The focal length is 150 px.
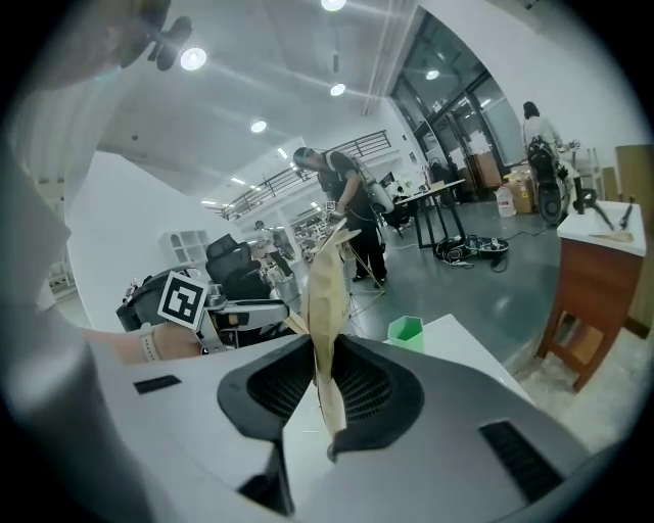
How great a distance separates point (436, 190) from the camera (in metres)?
1.42

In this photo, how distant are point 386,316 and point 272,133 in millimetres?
6974

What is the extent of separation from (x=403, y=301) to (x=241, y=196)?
7.34 meters

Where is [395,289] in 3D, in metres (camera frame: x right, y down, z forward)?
(0.707, 0.303, 1.459)

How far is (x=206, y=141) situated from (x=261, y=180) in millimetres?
2702

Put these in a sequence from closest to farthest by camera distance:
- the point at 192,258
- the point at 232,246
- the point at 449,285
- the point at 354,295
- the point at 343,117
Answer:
1. the point at 449,285
2. the point at 232,246
3. the point at 354,295
4. the point at 192,258
5. the point at 343,117

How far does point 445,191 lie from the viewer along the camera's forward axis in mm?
1463

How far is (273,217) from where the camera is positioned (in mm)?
6219

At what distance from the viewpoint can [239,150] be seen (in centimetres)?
492.4

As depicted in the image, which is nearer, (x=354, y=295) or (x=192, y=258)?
(x=354, y=295)

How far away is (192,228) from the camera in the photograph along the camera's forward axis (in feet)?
8.71

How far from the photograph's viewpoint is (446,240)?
5.126 feet

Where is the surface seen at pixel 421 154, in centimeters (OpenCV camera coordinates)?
(322.7, -353.1, 411.8)

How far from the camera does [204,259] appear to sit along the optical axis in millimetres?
2647

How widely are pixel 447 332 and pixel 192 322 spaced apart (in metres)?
0.50

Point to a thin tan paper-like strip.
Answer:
(324, 295)

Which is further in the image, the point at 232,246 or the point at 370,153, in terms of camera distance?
the point at 370,153

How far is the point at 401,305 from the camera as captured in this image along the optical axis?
1.19 m
